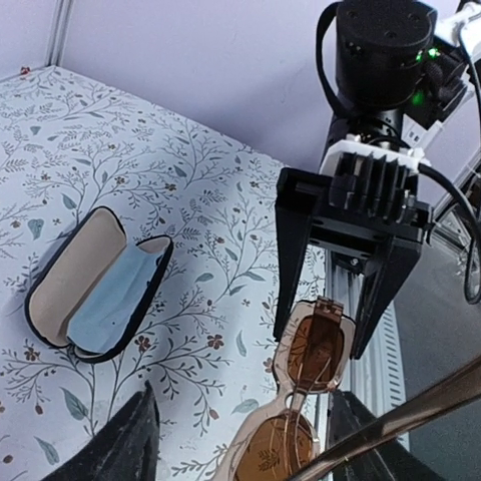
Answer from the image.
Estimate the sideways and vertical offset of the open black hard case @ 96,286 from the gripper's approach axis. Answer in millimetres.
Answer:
Left: 138 mm; down: 84 mm.
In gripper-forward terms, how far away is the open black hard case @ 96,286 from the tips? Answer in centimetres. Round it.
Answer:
Approximately 19 cm.
